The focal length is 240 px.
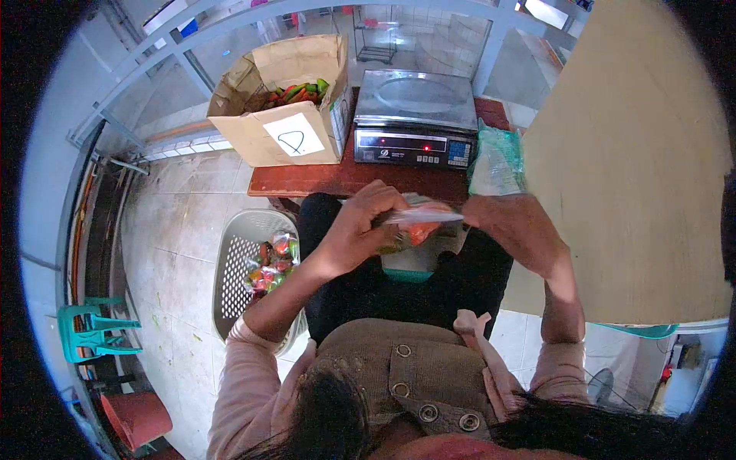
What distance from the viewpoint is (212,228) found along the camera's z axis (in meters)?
1.106

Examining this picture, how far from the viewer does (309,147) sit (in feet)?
1.866

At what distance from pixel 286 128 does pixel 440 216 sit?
16.68 inches

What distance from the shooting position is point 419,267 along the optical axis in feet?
1.717

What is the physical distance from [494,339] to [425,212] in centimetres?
96.5

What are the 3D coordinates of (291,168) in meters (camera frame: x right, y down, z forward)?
(-0.270, -0.179, 0.689)

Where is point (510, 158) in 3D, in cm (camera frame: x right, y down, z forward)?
(40.7, -20.8, 62.4)

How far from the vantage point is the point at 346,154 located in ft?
2.226

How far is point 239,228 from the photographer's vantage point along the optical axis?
70.1 centimetres

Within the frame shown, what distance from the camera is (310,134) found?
0.524m

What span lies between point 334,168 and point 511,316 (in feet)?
3.284

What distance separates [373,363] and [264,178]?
653 mm

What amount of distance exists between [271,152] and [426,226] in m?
0.538

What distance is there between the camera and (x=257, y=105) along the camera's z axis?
686 millimetres

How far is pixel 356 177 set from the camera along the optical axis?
65.2 centimetres

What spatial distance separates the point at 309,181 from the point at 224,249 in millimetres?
365

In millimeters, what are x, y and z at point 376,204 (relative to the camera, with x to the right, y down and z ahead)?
(-2, -23, 261)

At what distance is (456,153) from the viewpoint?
0.611 m
